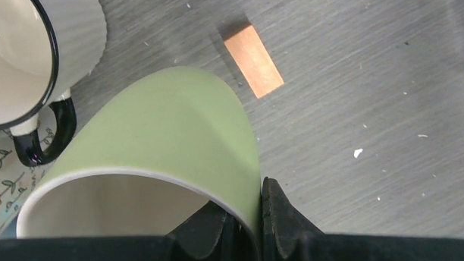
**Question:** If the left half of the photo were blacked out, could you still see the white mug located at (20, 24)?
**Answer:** no

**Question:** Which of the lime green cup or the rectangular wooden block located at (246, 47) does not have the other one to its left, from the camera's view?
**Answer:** the lime green cup

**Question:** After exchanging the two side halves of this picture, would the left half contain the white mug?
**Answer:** no

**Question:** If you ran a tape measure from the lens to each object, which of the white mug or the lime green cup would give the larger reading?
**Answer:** the white mug

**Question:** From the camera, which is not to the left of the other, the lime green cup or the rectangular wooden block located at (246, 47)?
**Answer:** the rectangular wooden block

